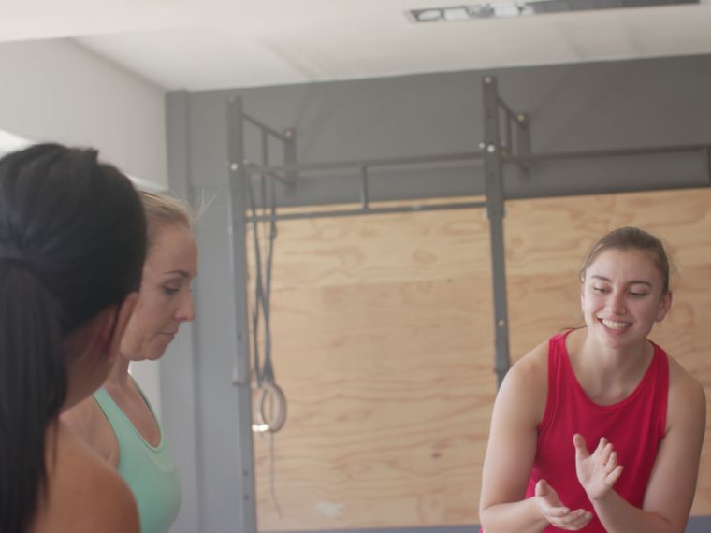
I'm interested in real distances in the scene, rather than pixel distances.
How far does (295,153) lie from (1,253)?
16.3ft

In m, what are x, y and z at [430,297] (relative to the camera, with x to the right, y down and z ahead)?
(0.37, 0.15, 5.65)

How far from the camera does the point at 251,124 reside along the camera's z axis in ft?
19.2

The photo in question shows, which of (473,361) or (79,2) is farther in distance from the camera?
(473,361)

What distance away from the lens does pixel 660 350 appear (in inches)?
92.8

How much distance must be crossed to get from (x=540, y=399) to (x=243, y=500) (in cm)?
265

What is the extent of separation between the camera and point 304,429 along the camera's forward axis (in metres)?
5.73

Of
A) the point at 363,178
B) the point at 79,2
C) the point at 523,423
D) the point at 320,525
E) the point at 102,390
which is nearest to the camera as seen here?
the point at 102,390

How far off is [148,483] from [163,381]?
15.0 ft

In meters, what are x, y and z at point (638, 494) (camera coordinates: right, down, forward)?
(0.56, 0.45, 2.26)

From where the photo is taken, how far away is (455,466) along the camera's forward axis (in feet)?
18.5

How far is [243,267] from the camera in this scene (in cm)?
486

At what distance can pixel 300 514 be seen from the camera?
571 cm

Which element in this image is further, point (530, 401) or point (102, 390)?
point (530, 401)

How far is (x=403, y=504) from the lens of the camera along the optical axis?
569 cm

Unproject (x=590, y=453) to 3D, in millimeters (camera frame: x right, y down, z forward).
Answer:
(463, 369, 2262)

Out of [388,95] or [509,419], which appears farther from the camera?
[388,95]

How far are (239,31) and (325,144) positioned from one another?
1017 mm

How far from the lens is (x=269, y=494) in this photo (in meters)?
5.76

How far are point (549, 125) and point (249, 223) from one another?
165 centimetres

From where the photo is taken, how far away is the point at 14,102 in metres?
4.50

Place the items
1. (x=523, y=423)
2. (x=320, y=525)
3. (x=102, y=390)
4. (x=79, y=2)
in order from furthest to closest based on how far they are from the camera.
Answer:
1. (x=320, y=525)
2. (x=79, y=2)
3. (x=523, y=423)
4. (x=102, y=390)

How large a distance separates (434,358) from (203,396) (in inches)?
49.0
